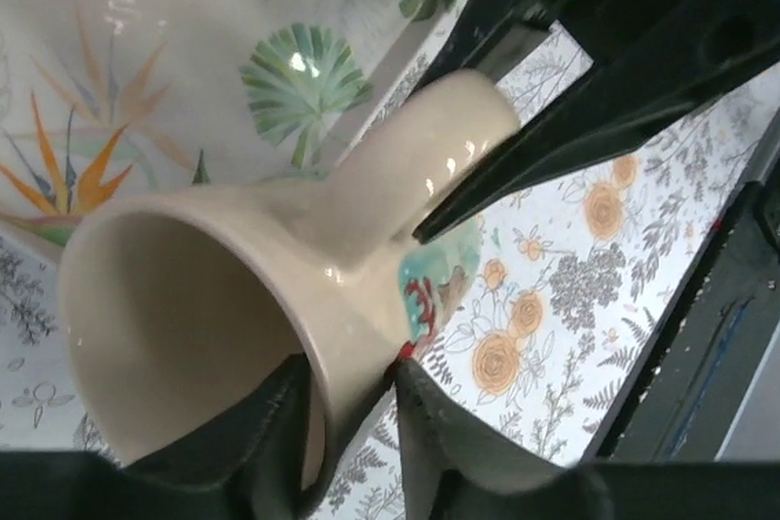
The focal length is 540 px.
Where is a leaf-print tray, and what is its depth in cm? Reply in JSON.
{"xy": [79, 85], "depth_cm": 22.3}
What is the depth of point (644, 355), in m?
0.424
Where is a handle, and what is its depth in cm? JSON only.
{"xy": [409, 161], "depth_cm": 10.4}
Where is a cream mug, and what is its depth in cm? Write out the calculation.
Location: (193, 288)
Opposite edges: (85, 400), (479, 253)
Apparent size = √((479 − 85)² + (400 − 253)²) = 421 px
Actual size ≈ 14.3 cm
Depth = focal length × actual size / apparent size = 540 × 14.3 / 421 = 18.3 cm
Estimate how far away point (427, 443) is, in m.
0.089
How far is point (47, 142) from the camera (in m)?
0.218
